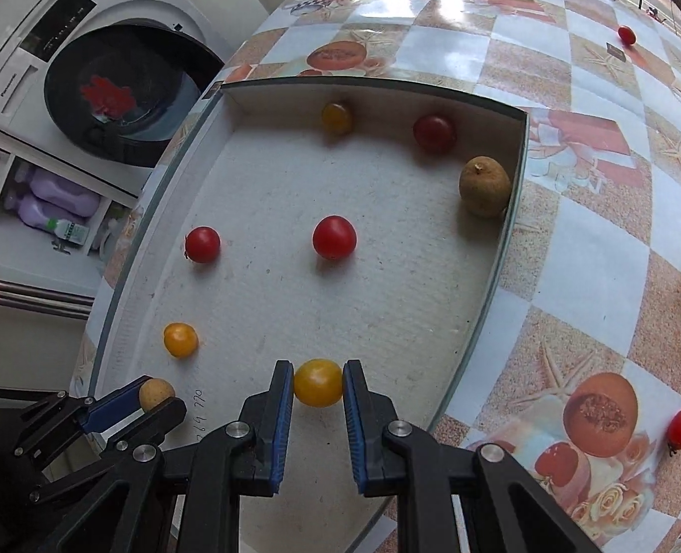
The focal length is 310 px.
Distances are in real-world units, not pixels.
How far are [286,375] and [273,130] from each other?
0.567 ft

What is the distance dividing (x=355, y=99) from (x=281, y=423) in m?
0.17

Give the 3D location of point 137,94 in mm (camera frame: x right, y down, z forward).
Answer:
(-397, -379, 439)

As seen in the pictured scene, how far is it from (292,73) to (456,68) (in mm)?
132

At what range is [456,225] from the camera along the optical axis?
0.14 m

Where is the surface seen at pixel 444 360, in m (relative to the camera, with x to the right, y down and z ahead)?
(0.048, 0.038, 0.132)

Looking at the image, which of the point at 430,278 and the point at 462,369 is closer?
the point at 462,369

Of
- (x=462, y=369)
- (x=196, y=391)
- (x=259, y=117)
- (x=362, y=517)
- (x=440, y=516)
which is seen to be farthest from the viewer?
(x=259, y=117)

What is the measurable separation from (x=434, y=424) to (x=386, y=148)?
0.476ft

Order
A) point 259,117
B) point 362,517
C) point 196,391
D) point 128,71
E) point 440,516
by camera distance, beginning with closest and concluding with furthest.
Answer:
point 440,516 < point 362,517 < point 196,391 < point 259,117 < point 128,71

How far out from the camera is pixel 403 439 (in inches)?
2.82

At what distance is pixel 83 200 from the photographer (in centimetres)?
66.4

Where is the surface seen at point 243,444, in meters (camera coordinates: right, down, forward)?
(-0.024, 0.043, 0.068)

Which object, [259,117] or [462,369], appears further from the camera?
[259,117]

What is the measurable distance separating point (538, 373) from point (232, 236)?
191mm

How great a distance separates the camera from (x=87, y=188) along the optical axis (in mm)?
645

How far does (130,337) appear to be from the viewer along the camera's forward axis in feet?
0.64

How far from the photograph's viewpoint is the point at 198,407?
0.17 metres

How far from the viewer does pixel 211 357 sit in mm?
171

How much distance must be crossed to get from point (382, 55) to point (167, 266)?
9.10 inches

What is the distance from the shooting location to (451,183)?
150mm

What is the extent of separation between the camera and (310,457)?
13.8 centimetres
